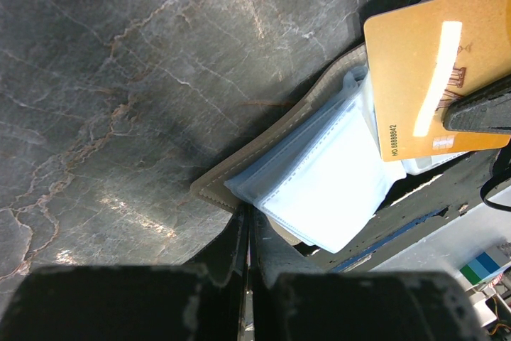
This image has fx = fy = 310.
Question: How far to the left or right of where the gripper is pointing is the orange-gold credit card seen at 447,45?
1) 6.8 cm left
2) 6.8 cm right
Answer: 2) 6.8 cm right

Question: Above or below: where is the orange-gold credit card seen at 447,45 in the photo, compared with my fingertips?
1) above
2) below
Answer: 1) above

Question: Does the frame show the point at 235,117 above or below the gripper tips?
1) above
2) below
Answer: 1) above

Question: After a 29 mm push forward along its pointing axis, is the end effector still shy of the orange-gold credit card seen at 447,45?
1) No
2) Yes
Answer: 1) No

